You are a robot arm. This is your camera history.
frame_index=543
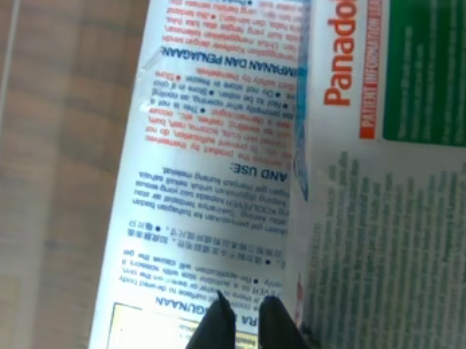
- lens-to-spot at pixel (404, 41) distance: 8.4cm.
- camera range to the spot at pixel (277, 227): 11.3cm.
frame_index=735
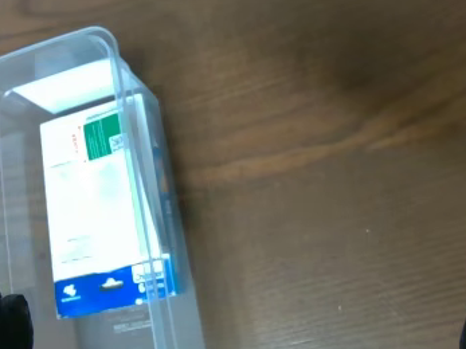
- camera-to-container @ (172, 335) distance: 31.0cm.
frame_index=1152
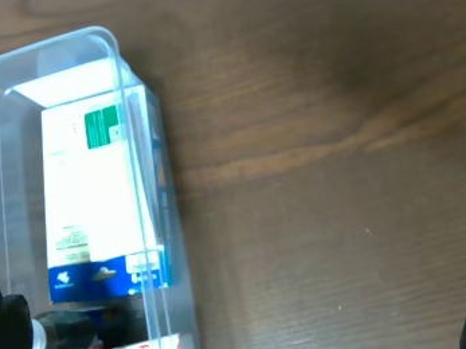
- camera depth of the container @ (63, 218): 36.2cm.
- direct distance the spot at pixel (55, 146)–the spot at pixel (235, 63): 17.2cm.
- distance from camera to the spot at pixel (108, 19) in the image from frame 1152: 43.3cm.
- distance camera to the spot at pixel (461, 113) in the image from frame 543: 8.3cm.
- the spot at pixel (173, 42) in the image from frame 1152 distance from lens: 41.0cm.
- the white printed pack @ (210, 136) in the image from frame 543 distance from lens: 11.5cm.
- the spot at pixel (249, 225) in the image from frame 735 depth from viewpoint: 36.0cm.
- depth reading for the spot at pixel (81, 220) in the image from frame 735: 35.5cm.
